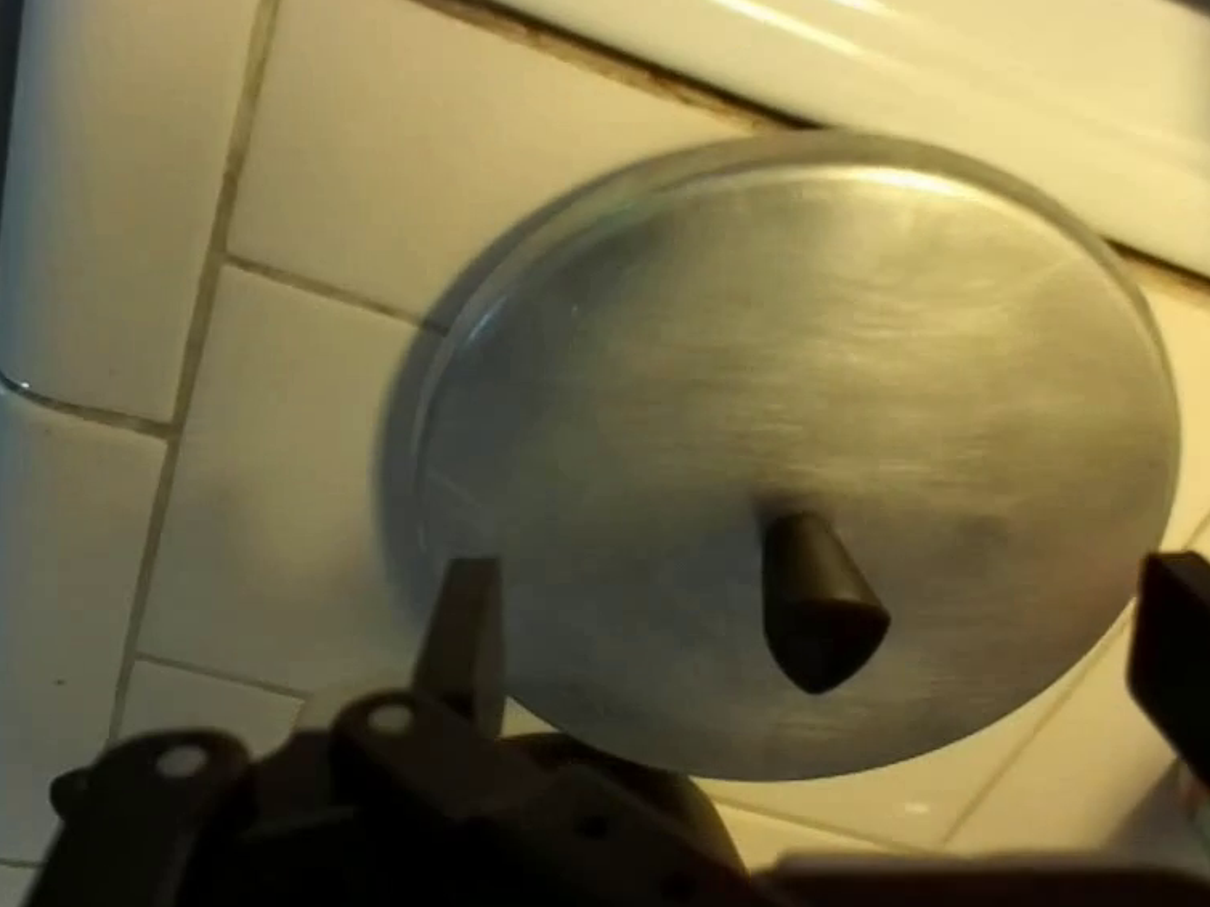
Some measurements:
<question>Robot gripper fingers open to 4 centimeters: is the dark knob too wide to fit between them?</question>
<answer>no</answer>
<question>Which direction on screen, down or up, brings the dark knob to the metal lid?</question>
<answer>up</answer>
